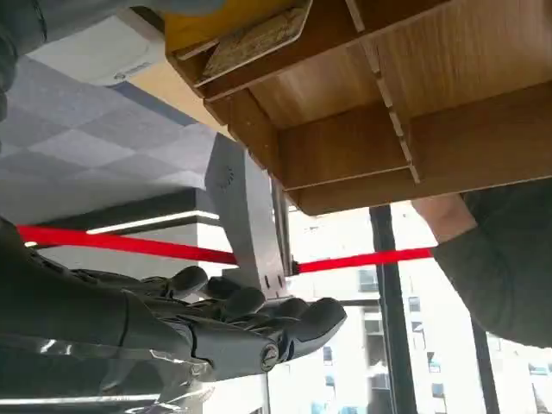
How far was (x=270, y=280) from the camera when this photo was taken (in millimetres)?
1373

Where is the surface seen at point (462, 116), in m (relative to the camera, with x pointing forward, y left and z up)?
(0.270, -0.129, 0.064)

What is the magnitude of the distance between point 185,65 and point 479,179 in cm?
20.1

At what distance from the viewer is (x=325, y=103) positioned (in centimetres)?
28.4

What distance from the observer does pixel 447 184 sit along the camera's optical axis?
26.6 cm

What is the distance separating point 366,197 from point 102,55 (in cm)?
21.8

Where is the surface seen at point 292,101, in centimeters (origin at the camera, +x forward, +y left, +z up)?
(28.5, -1.2, 8.0)

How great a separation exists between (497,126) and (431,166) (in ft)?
0.154

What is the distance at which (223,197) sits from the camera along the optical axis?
141.4 cm

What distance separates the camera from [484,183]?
0.255 m

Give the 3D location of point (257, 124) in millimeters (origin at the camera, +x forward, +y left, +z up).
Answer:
(284, 15, 63)

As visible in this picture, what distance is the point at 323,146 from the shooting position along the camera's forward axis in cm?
29.2

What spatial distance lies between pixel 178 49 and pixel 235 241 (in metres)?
1.196

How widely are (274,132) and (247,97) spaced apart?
0.046 metres

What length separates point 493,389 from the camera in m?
2.940

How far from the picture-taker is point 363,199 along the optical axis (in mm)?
295

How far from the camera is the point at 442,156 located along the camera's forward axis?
27.1cm

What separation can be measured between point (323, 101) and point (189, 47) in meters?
0.119
